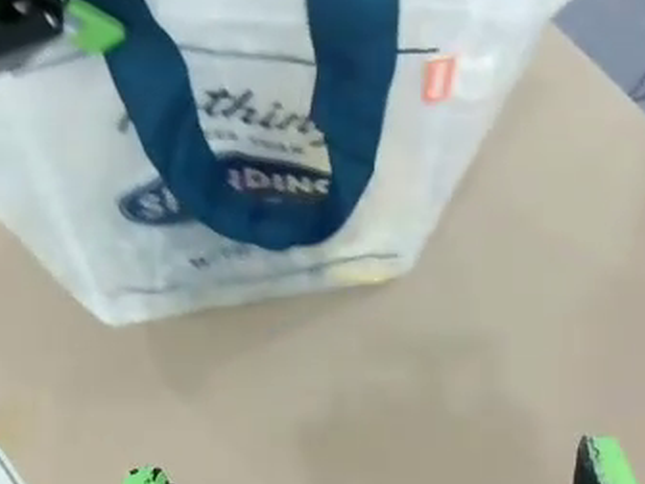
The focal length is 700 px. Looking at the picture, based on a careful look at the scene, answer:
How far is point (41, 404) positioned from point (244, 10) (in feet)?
1.28

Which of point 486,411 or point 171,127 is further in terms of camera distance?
point 486,411

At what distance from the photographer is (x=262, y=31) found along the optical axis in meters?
0.29

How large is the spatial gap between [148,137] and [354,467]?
0.31m

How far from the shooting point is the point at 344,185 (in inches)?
14.08

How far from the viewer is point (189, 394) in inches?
20.72

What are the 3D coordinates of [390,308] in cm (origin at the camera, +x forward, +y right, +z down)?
(53.6, 5.3, 5.1)

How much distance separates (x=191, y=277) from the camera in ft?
1.60

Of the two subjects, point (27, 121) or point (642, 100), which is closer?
point (27, 121)

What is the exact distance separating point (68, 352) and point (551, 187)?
419mm

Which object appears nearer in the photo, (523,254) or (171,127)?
(171,127)

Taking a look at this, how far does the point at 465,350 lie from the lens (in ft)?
1.73

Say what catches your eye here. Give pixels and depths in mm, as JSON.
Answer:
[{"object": "shopping bag", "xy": [262, 160], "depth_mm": 352}]

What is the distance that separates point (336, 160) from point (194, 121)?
0.07m

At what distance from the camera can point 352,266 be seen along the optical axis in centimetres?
50.9

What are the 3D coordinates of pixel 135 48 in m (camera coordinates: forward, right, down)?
(0.299, -0.083, -0.088)

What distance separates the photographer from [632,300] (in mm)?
530

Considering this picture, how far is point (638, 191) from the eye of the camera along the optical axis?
1.804ft
